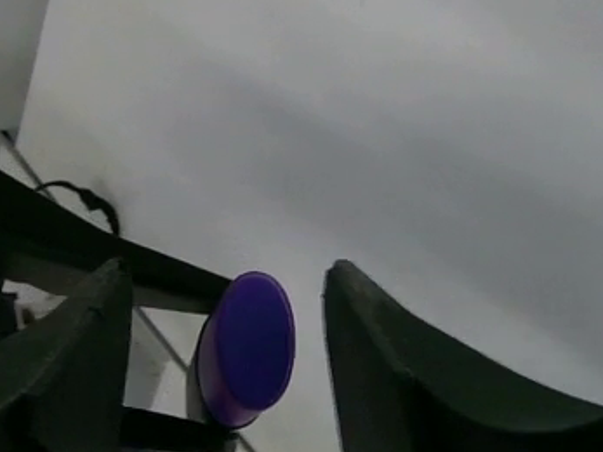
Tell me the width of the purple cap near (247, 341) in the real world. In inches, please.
0.8 inches
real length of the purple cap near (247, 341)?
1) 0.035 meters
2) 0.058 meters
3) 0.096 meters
1
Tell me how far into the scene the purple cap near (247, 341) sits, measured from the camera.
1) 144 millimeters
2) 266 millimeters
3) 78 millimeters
1
